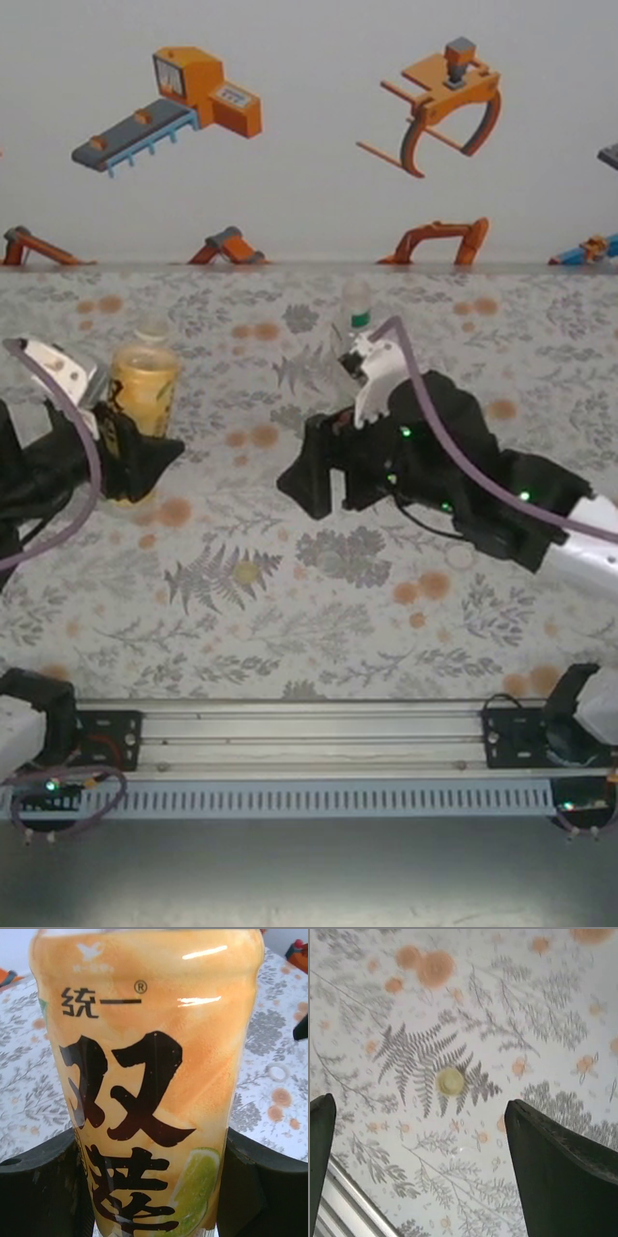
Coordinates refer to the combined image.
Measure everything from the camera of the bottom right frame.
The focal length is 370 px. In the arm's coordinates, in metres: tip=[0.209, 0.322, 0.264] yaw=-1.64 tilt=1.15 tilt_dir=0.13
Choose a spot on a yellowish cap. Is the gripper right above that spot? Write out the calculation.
Yellowish cap: pixel (449, 1081)
Where the gripper would land: (522, 1130)
Error right in the picture ≈ -0.075 m
Error up in the picture ≈ 0.054 m
Picture right, in the arm's axes = (cos(yaw), sin(yaw)) = (cos(-1.64), sin(-1.64)) = (-0.069, -0.998)
Picture up, in the arm's axes = (-sin(yaw), cos(yaw)) = (0.998, -0.069)
Move = error right · picture right + error up · picture up = -0.075 · (-0.069, -0.998) + 0.054 · (0.998, -0.069) = (0.059, 0.071) m
New position = tip + move = (0.209, 0.322) + (0.059, 0.071) = (0.268, 0.393) m
Distance to move = √(0.059² + 0.071²) = 0.092 m
Lined up (within 0.02 m)? 0.092 ≥ 0.02, so no
